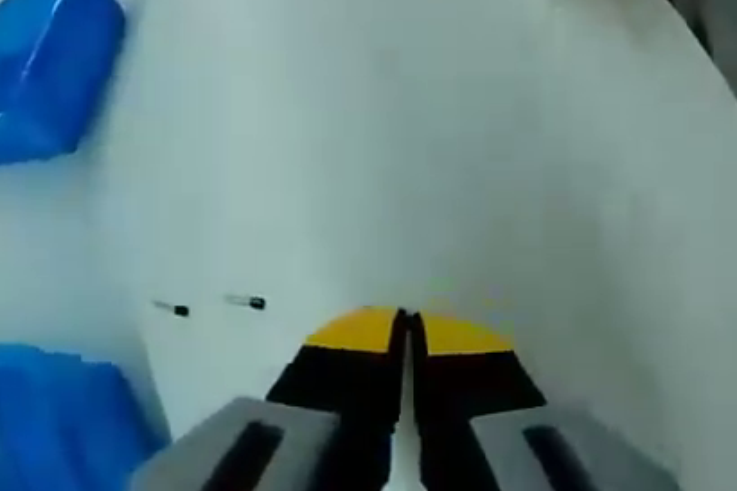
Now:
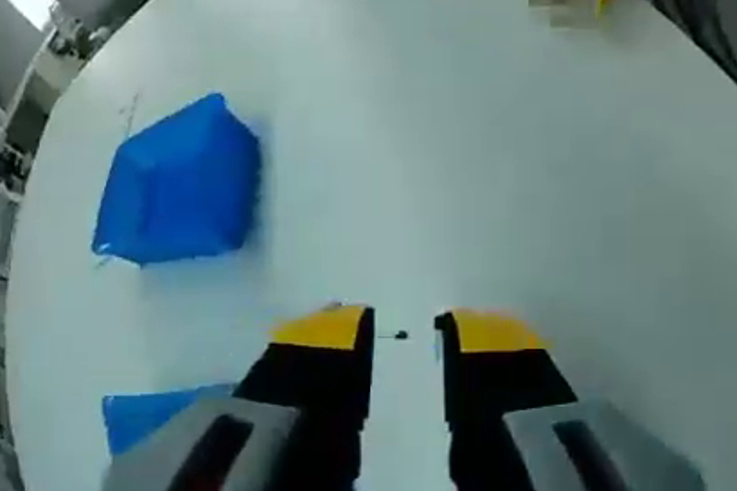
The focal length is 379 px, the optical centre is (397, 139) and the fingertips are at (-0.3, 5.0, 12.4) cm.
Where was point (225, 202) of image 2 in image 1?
[71, 92]
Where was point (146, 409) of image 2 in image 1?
out of view
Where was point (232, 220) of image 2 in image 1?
[75, 115]
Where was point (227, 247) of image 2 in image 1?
[62, 149]
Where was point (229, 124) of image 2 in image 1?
out of view
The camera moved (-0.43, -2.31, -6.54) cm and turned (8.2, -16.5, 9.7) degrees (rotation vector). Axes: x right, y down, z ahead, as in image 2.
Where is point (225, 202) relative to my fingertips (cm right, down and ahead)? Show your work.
In image 1: (71, 92)
Lens distortion: too large to triangulate
Estimated depth ~ 25.5 cm
Right of the camera ~ -12.6 cm
Down from the camera ~ 4.6 cm
From the fingertips = (right, down, depth) - fingertips = (-12.6, 4.6, 25.5) - (-0.3, 5.0, 12.4) = (-12.3, -0.4, 13.1) cm
Between the fingers? no
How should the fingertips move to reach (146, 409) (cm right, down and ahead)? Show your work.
In image 1: out of view, so can't triangulate
Estimated depth ~ 17.0 cm
Right of the camera ~ -17.7 cm
Down from the camera ~ 18.9 cm
From the fingertips = (right, down, depth) - fingertips = (-17.7, 18.9, 17.0) - (-0.3, 5.0, 12.4) = (-17.4, 13.9, 4.6) cm
Between the fingers? no
